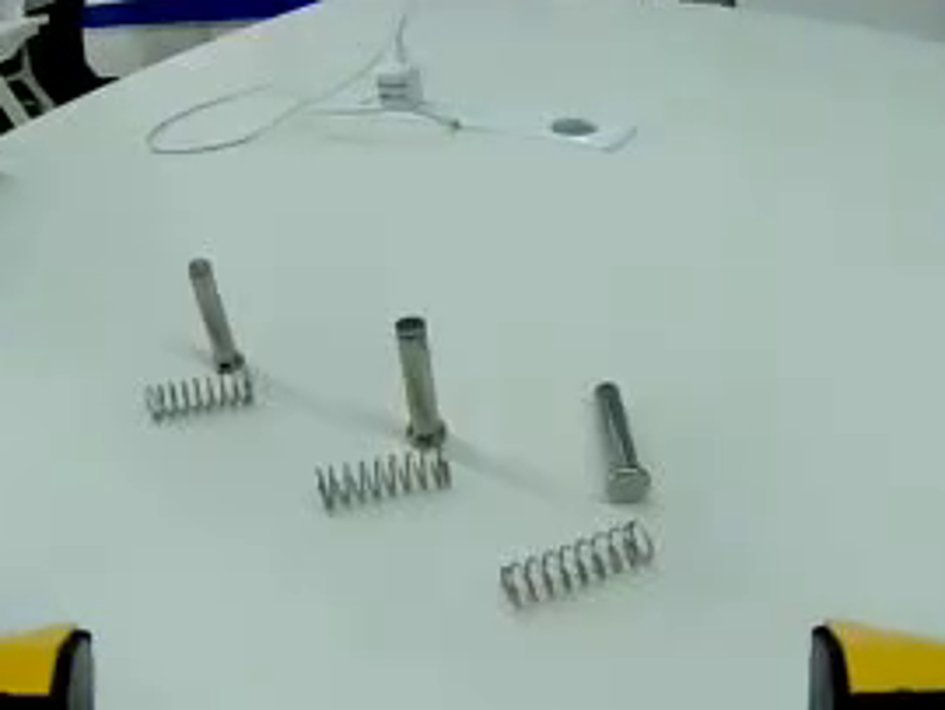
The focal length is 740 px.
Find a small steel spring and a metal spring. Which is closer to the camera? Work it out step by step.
Small steel spring: pixel (407, 473), depth ≈ 28.2 cm
Metal spring: pixel (624, 547), depth ≈ 23.9 cm
Depths: 23.9 < 28.2
Answer: metal spring
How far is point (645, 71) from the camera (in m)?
0.724
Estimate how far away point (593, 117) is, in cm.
61.3
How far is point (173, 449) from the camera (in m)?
0.308
